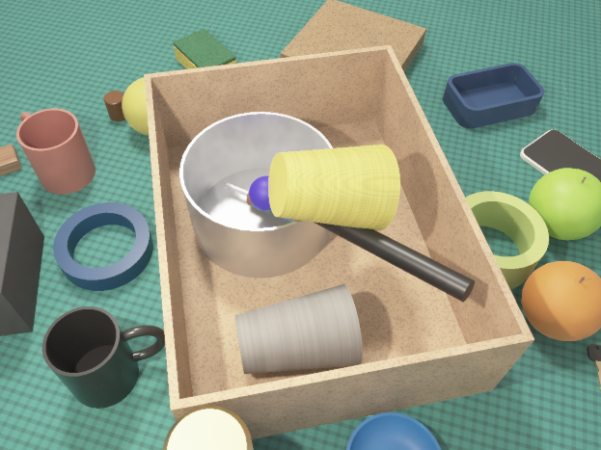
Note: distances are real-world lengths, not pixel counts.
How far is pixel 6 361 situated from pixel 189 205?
0.24m

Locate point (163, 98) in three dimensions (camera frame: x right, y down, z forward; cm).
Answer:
(-16.6, -15.3, 68.7)

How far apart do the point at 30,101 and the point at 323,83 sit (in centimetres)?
42.2

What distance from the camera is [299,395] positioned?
0.47 meters

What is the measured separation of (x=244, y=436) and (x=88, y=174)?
0.43 m

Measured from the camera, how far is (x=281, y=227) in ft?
1.85

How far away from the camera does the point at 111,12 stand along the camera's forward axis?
0.93m

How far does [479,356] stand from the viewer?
1.575 feet

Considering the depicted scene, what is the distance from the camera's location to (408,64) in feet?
2.82

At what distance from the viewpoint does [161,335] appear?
538 mm

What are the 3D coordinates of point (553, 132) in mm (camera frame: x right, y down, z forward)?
(343, -126, 780)

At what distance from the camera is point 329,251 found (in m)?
0.66

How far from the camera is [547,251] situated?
674 millimetres

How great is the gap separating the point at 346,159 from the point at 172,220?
0.23 metres

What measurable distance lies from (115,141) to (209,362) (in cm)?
35.0

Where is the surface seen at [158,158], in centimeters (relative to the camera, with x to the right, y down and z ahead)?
(-14.9, -7.0, 59.4)

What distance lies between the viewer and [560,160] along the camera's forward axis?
74.9 centimetres

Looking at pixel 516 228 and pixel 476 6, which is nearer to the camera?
pixel 516 228

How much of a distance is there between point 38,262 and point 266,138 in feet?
0.98
